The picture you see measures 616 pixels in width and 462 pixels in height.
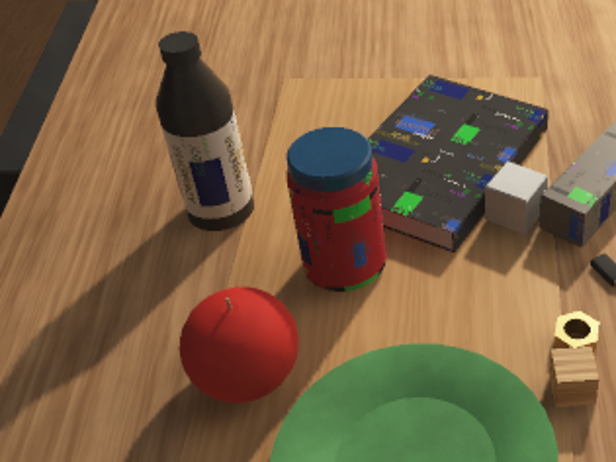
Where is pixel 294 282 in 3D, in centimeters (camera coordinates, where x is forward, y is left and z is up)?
(79.6, 1.0, -4.3)

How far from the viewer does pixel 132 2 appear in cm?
117.1

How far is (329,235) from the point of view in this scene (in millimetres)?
731

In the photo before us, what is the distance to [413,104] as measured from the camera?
916mm

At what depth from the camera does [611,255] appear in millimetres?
769

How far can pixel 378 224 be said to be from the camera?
750mm

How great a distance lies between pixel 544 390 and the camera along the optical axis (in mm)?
680

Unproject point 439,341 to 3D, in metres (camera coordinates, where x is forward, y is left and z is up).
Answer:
(0.728, -0.102, -0.086)

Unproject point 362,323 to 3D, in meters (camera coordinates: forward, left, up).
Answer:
(0.753, -0.044, -0.074)

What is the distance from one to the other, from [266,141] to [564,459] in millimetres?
446

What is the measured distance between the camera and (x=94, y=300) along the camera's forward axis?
814mm

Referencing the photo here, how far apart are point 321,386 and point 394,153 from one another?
0.846 feet

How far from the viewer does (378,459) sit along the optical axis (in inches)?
25.86

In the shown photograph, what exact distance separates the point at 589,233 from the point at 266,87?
15.59 inches

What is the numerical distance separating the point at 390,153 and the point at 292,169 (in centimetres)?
18.0

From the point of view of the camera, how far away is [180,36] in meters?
0.763
